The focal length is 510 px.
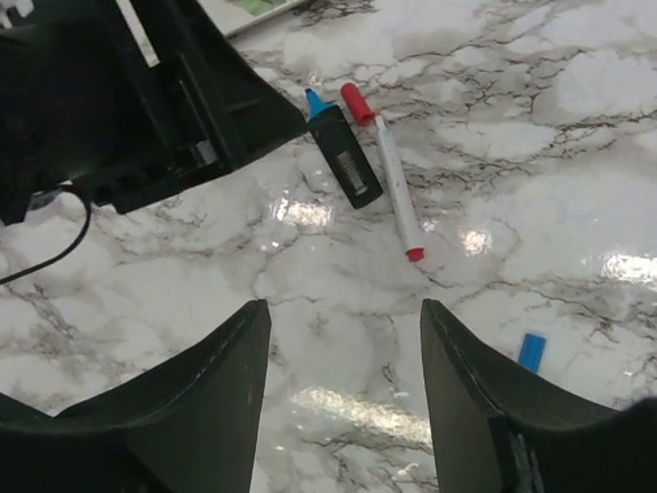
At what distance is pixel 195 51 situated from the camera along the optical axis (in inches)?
8.11

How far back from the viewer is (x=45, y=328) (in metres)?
0.48

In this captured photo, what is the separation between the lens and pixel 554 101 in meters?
0.32

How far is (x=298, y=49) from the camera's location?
0.40 metres

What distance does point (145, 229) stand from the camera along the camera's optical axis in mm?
442

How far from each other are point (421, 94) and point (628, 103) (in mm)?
132

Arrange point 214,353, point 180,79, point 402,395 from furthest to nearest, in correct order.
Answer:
point 402,395
point 180,79
point 214,353

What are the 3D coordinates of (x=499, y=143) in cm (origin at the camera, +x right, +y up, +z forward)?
(11.2, 6.8, 32.8)

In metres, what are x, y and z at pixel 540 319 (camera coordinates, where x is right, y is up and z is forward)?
(0.130, -0.045, 0.305)

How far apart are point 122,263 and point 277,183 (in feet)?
0.53

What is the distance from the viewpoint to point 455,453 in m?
0.09

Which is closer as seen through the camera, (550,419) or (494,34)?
(550,419)

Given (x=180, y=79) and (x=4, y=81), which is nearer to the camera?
(x=4, y=81)

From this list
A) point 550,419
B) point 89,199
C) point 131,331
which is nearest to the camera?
point 550,419

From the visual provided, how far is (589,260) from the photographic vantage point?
297 millimetres

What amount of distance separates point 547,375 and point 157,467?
0.921 feet

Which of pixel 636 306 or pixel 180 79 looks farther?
pixel 636 306

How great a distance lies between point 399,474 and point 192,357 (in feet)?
0.89

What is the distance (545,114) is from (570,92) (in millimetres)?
20

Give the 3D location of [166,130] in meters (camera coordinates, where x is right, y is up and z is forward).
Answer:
(-0.062, 0.045, 0.202)

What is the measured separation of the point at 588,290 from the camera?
0.30 metres

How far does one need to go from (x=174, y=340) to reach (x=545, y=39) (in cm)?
34.9

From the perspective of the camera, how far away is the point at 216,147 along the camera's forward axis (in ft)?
0.69
